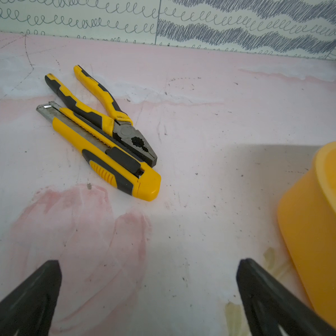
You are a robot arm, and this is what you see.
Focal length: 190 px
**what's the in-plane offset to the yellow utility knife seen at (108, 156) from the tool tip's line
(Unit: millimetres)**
Correction is 38 mm left and 15 mm up.

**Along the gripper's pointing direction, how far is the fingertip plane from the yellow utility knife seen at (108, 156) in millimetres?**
It's 96 mm.

